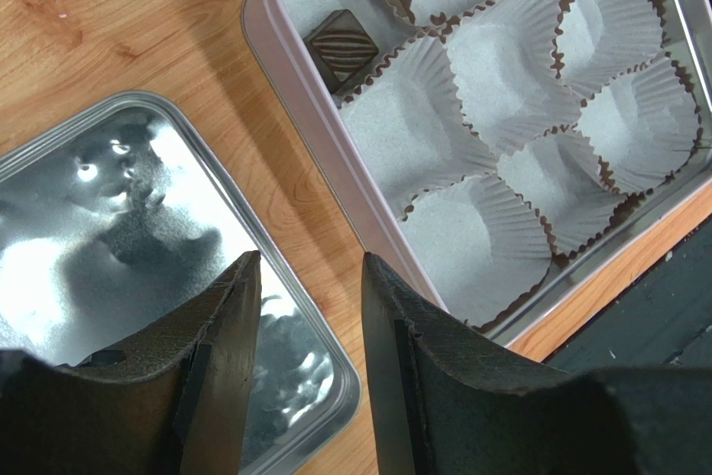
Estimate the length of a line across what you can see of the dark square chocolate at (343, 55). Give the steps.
True size ≈ 2.5 cm
Edges: (319, 26), (358, 73)
Size in the image = sqrt((358 - 319)^2 + (73 - 26)^2) = 61 px
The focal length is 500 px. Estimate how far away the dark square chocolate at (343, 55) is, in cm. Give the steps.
Distance = focal length * true size / size in the image = 500 * 2.5 / 61 = 20.5 cm
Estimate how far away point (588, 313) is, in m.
0.30
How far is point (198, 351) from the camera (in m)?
0.08
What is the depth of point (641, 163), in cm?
26.4
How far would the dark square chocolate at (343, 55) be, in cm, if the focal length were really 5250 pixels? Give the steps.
Distance = focal length * true size / size in the image = 5250 * 2.5 / 61 = 215.2 cm
